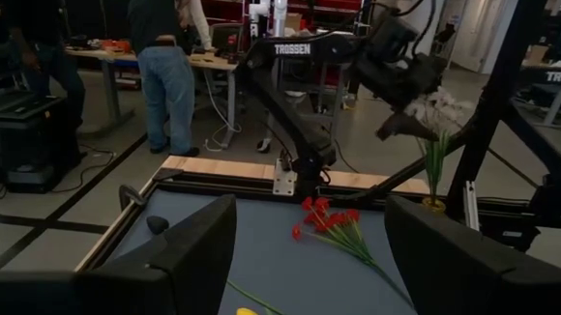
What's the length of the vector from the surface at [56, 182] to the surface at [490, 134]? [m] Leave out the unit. 2.63
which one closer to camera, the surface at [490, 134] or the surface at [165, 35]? surface at [490, 134]
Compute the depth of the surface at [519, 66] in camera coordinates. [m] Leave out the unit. 0.60
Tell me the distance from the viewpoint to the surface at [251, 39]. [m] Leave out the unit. 2.75
